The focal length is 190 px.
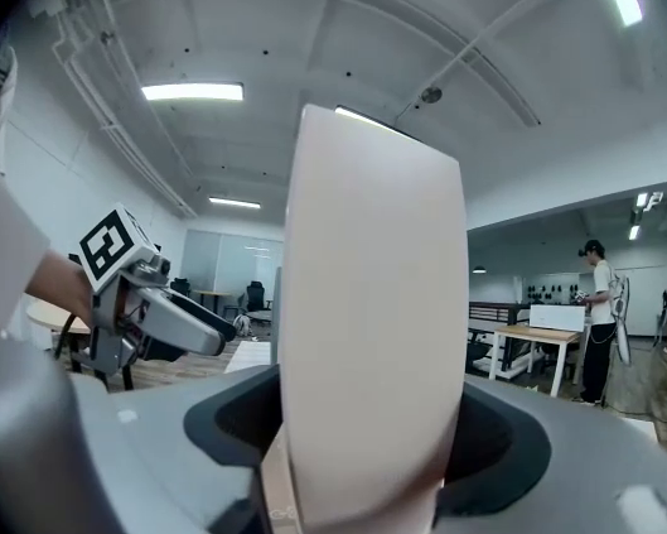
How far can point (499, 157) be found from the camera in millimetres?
1880

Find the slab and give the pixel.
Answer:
[372,298]

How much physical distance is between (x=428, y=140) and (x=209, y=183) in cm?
530.8

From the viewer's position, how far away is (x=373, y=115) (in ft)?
7.650

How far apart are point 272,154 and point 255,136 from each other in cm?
52.5

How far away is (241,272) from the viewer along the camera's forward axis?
5242mm

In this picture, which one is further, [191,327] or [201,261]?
[201,261]

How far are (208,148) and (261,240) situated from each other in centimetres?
276.2

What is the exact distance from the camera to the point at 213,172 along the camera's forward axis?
4195 millimetres

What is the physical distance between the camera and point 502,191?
6.176 feet

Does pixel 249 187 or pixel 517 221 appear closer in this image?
pixel 517 221

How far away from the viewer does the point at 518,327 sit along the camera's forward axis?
1446 mm

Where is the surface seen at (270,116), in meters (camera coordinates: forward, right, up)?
(2.659, -1.087, 2.428)

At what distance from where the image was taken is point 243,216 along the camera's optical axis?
215.29 inches

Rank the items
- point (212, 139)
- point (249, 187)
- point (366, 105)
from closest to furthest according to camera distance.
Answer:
1. point (366, 105)
2. point (212, 139)
3. point (249, 187)

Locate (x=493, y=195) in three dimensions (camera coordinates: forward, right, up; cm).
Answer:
(201.5, 217.4, 104.4)

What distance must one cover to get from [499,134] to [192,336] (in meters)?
3.613

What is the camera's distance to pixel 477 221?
227.1 cm
